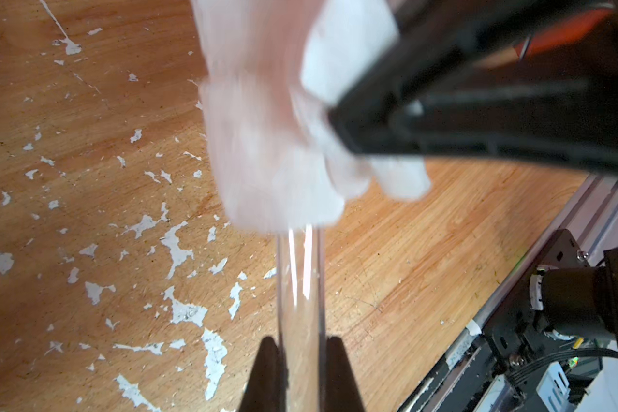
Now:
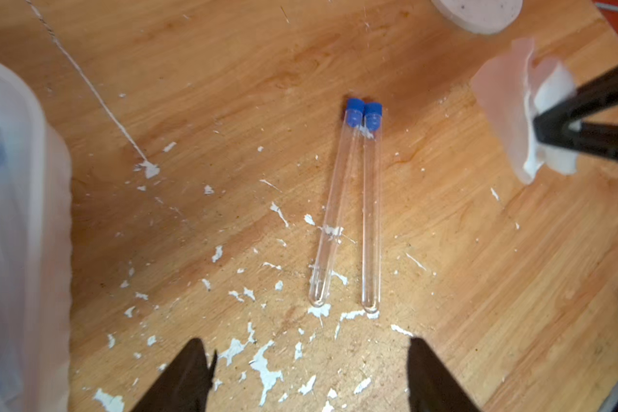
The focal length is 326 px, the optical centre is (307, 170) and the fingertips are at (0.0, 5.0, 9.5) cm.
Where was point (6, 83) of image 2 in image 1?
out of view
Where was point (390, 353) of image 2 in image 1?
[301, 247]
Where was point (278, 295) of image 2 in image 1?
[196, 182]
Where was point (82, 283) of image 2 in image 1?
out of view
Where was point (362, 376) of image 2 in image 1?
[273, 264]
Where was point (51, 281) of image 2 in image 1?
out of view
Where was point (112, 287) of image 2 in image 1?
[14, 148]
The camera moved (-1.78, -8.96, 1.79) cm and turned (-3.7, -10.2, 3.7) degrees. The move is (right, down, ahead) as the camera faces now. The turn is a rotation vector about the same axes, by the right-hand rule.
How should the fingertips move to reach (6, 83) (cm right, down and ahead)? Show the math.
Match in image 1: out of view, so can't triangulate
Estimated depth ≈ 17.8 cm
Right of the camera ≈ -16.6 cm
Down from the camera ≈ -4.5 cm
Offset = (right, down, depth) − fingertips = (-16.6, -4.5, 17.8) − (0.0, 5.0, 9.5) = (-16.6, -9.5, 8.3) cm
Would the fingertips close on that exact spot? no
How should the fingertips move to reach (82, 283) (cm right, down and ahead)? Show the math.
Match in image 1: out of view, so can't triangulate
Estimated depth ≈ 21.2 cm
Right of the camera ≈ -14.7 cm
Down from the camera ≈ 6.9 cm
Offset = (right, down, depth) − fingertips = (-14.7, 6.9, 21.2) − (0.0, 5.0, 9.5) = (-14.7, 1.9, 11.7) cm
Would the fingertips close on that exact spot? no
